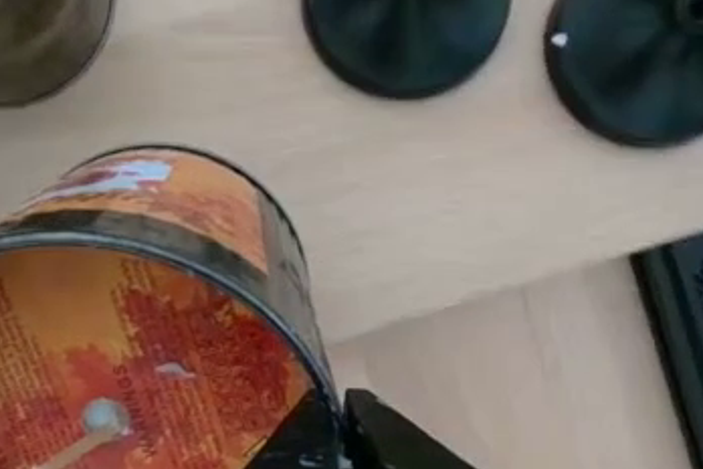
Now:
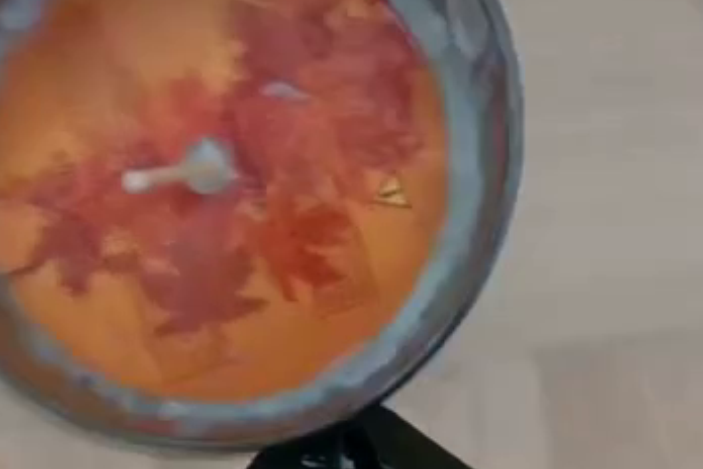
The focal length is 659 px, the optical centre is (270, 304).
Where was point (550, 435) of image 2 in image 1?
hidden
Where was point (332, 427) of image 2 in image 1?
on the gripper
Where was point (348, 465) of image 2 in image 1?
on the gripper
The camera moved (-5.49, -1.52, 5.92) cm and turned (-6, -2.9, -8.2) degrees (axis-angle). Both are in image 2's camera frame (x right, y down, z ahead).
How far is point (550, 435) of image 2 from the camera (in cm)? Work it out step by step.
Same point in image 1: hidden, so can't triangulate
Depth ~ 30.9 cm
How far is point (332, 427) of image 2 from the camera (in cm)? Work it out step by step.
Same point in image 1: it moves with the camera, so can't triangulate
Depth ~ 8.8 cm
